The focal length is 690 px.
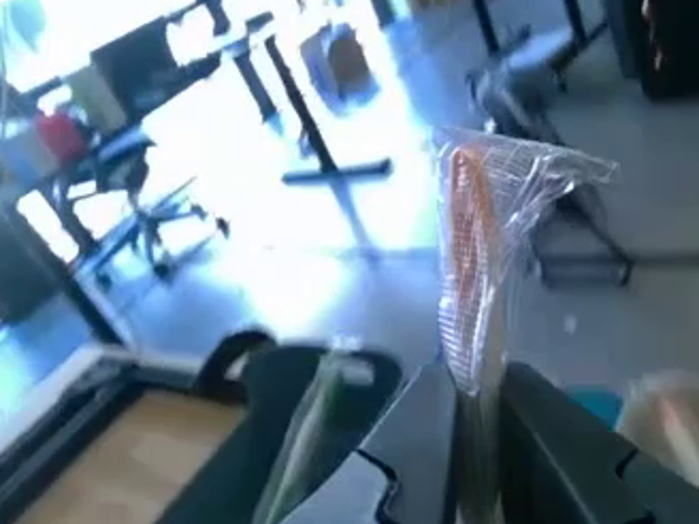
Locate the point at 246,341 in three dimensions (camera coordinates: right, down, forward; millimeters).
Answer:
(-86, 68, 601)

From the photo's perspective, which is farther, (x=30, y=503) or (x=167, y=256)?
(x=167, y=256)

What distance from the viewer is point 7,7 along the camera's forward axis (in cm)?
350.0

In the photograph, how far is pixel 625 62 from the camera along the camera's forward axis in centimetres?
280.8

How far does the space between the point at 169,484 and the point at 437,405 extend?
1.640 ft

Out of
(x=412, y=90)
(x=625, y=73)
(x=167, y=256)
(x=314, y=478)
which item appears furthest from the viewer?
(x=412, y=90)

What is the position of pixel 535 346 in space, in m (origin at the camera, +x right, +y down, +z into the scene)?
(0.495, 0.222, 1.783)

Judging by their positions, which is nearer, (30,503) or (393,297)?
(30,503)

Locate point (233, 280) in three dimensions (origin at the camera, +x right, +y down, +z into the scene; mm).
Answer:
(-466, 75, 2898)

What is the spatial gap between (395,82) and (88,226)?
1.975m

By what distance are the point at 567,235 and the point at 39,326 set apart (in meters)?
2.385

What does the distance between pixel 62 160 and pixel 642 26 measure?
6.877ft

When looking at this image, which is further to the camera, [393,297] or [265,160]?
[265,160]

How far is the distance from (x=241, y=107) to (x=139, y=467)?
12.088 feet

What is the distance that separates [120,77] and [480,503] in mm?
2527

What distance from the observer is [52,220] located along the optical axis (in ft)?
11.094

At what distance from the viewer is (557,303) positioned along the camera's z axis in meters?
1.885

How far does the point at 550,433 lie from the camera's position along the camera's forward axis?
0.251 feet

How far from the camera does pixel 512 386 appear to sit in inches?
3.63

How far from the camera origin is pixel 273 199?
3476mm

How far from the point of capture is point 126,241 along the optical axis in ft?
11.522

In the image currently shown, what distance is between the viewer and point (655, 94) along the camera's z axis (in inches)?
105.06

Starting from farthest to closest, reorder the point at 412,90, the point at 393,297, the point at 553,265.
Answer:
the point at 412,90 > the point at 393,297 > the point at 553,265
